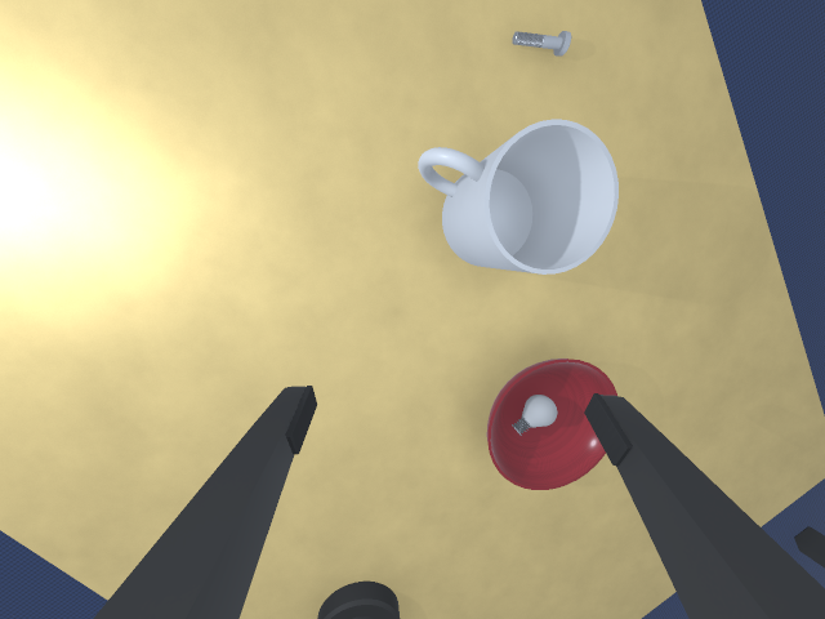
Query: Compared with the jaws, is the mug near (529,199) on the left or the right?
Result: Right.
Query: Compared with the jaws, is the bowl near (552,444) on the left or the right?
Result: Right.
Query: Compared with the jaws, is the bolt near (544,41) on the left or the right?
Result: Right.
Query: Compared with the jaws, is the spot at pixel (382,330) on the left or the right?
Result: Left.
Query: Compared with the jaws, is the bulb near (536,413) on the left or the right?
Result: Right.
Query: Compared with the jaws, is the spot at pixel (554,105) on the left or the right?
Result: Right.
